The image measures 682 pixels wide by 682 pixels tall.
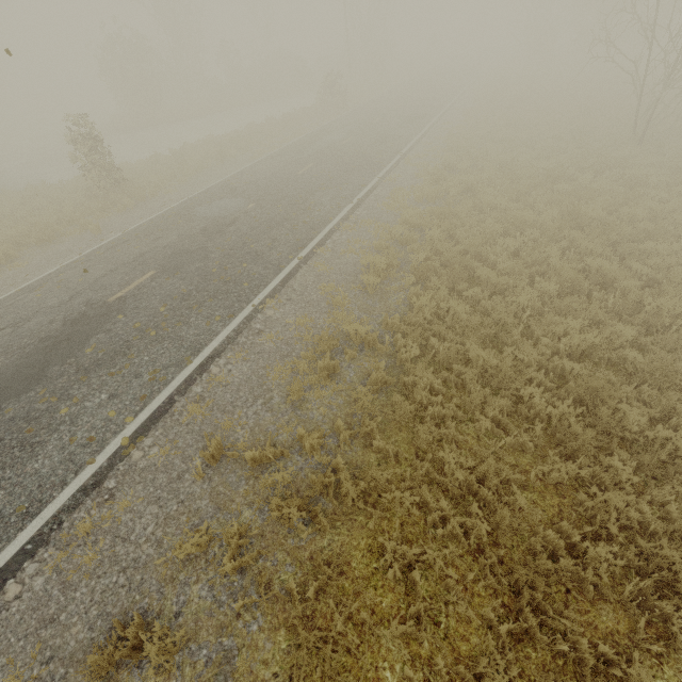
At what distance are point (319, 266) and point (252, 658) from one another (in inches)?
327

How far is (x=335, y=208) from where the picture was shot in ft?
40.9

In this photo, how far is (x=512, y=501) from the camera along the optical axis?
4.79 meters

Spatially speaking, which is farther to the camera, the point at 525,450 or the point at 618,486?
the point at 525,450

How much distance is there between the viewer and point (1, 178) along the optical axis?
21.1 m

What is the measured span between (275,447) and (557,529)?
13.8 ft

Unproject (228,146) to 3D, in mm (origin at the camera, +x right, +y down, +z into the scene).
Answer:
(-6815, -11789, 20672)

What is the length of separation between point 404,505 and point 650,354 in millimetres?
5879

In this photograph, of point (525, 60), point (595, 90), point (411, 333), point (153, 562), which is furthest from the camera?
point (525, 60)

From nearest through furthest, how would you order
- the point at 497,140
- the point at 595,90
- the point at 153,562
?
the point at 153,562 → the point at 497,140 → the point at 595,90

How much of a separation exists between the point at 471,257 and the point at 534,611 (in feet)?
26.7

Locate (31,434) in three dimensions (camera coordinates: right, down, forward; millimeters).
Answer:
(-5404, 1628, 5953)

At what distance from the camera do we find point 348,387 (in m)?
6.45

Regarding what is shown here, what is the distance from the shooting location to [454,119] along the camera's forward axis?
73.0ft

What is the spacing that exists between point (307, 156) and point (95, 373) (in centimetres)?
1504

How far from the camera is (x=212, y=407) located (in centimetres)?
639

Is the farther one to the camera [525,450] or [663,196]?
[663,196]

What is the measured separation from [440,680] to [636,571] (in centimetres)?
278

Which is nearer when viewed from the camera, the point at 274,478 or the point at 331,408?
the point at 274,478

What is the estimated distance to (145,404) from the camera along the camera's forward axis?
635cm

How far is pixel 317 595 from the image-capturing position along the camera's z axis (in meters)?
4.27

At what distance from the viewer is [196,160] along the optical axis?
59.4 ft

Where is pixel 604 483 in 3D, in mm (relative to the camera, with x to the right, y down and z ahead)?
(3749, 2022, 4848)
